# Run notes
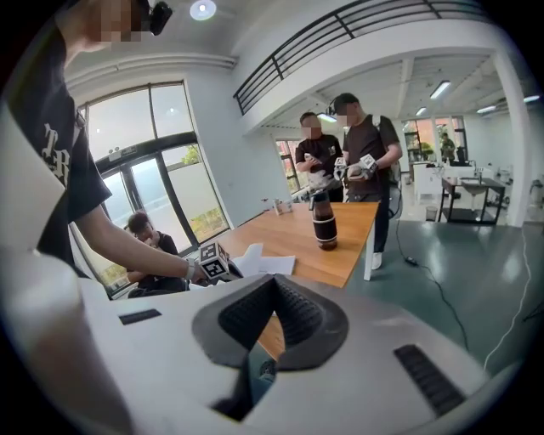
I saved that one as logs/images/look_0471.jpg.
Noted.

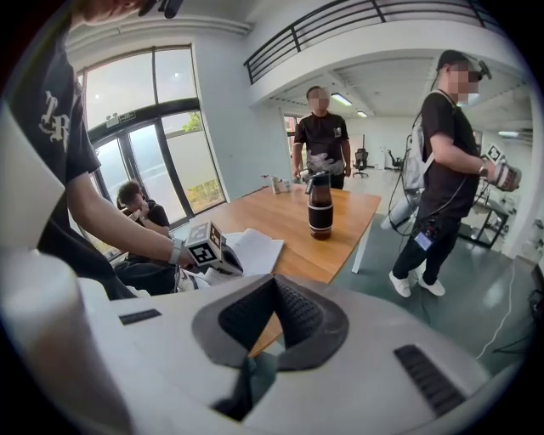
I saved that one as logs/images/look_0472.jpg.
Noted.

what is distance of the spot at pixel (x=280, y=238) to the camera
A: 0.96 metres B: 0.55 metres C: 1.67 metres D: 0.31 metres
B: 0.55 metres
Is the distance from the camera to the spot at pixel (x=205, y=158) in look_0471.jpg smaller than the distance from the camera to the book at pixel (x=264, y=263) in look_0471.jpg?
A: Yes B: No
B: No
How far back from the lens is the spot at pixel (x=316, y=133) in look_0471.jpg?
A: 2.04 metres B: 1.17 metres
B: 1.17 metres
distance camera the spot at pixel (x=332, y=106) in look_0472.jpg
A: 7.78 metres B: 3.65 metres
B: 3.65 metres
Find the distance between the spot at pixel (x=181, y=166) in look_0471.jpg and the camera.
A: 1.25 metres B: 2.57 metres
B: 2.57 metres
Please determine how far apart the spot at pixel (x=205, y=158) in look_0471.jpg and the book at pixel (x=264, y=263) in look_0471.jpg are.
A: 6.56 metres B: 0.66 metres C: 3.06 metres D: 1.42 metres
C: 3.06 metres
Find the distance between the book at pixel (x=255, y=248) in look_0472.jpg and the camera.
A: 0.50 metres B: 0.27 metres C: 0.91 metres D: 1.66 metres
A: 0.50 metres
